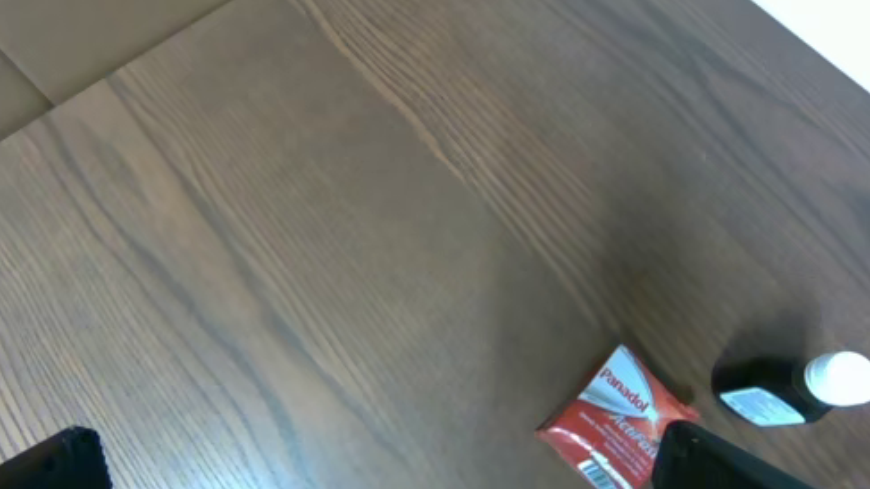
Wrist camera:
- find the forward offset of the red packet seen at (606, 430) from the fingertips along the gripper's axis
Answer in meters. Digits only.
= 0.230
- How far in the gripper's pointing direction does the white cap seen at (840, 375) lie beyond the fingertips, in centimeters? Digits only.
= 19.8
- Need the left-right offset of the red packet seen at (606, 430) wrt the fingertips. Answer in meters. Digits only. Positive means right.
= 0.164
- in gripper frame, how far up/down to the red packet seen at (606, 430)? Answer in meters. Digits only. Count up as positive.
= -0.212
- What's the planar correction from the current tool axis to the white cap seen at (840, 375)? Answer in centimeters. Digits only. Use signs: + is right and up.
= [27.5, -14.0]
